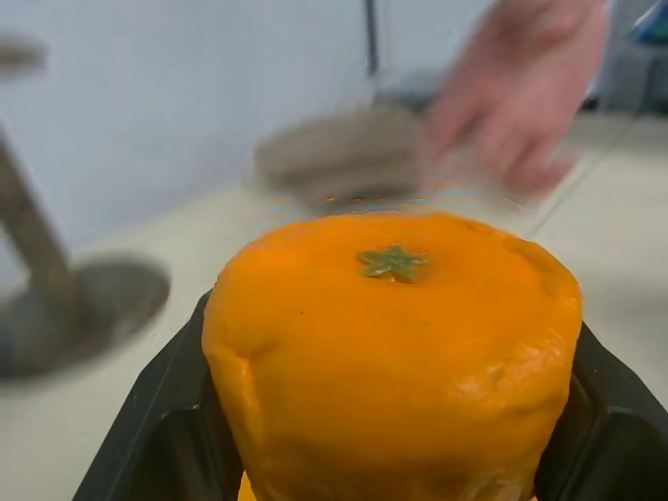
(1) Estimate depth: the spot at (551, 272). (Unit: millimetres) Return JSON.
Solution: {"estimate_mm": 66}
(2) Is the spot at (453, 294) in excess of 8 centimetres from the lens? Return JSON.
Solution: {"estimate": false}
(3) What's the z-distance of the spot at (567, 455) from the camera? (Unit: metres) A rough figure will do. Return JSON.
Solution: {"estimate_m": 0.06}
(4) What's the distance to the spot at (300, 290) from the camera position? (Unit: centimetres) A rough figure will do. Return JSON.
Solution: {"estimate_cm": 6}
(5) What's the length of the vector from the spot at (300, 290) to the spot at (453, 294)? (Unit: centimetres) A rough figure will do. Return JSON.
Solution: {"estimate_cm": 2}
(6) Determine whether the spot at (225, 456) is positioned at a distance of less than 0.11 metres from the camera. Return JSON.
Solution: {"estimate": true}
